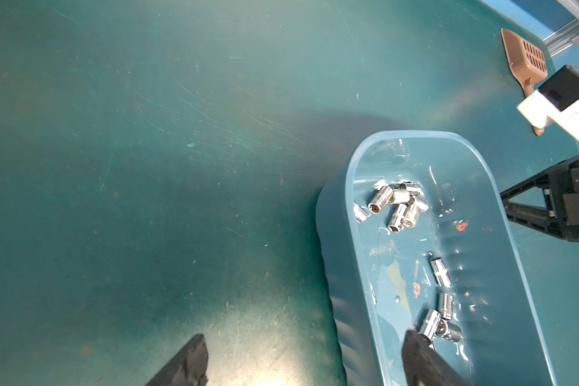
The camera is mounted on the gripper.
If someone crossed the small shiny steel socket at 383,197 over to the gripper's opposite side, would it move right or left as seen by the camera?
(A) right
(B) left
B
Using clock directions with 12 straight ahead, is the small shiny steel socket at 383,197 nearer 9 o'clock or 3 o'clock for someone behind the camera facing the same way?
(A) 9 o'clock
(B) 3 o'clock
B
